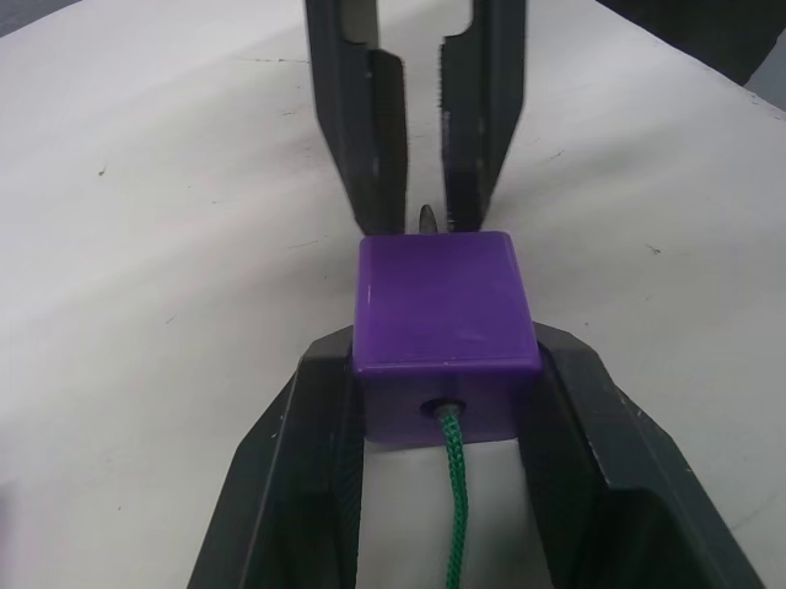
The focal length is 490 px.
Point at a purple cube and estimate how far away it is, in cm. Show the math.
Pixel: (445, 333)
Opposite edges: (353, 344), (534, 335)
Size in pixels = √((534 - 353)² + (344 - 335)²) = 181 px
True size ≈ 2.8 cm
Distance from the camera = focal length · true size / size in pixels = 490 · 2.8 / 181 = 7.6 cm
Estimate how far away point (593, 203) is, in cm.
11.8
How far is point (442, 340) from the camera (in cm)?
7.5
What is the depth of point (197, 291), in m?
0.13
